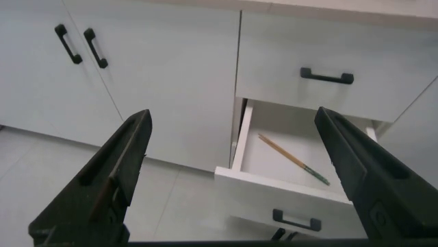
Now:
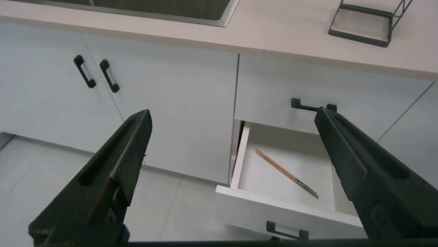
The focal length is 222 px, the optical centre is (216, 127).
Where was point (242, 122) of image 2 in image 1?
[245, 100]
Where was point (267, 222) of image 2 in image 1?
[274, 211]
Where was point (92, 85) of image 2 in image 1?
[77, 61]
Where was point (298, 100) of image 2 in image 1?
[309, 69]
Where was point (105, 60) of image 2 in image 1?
[90, 29]
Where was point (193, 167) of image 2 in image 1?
[191, 157]
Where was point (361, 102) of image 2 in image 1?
[382, 68]
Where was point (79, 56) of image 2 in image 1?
[61, 25]
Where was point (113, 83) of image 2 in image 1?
[100, 58]
